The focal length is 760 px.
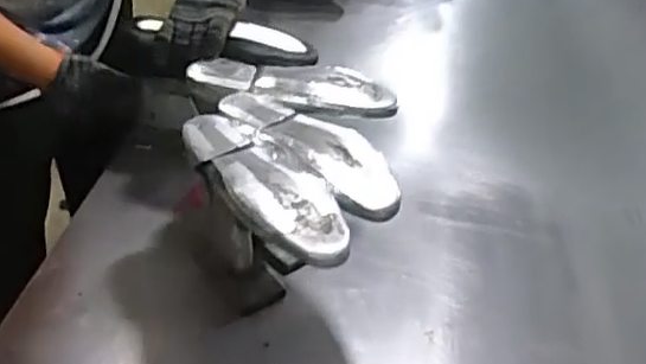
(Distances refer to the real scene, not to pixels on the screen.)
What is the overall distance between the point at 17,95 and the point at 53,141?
96 millimetres

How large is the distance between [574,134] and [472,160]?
0.546 meters

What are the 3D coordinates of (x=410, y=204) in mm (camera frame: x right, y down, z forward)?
(124, 33, 1111)

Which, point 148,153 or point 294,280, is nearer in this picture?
point 294,280

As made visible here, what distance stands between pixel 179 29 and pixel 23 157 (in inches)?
15.36

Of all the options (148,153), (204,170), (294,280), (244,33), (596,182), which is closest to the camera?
(204,170)

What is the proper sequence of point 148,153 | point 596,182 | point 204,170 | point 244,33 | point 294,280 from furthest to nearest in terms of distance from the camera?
point 596,182, point 148,153, point 244,33, point 294,280, point 204,170

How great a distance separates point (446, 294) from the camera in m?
0.959

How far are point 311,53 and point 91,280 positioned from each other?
0.420 meters

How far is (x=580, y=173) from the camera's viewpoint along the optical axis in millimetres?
1659

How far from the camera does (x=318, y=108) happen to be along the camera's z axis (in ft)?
3.118

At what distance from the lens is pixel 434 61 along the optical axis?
5.161ft

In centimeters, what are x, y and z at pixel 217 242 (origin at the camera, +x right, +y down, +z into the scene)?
(-12.8, 7.3, 91.2)

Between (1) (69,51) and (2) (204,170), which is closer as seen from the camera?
(2) (204,170)

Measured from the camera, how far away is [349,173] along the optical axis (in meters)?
0.813

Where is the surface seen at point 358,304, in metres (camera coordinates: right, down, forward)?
(0.043, 0.153, 0.959)

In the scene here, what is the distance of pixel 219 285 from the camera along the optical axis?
2.952ft

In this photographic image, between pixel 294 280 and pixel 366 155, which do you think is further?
pixel 294 280

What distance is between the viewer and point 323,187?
0.801 metres

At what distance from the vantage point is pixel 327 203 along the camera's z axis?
2.487 ft

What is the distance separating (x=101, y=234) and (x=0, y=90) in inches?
12.61

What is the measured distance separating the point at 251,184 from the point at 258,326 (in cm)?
18.4

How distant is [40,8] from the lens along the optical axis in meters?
1.060
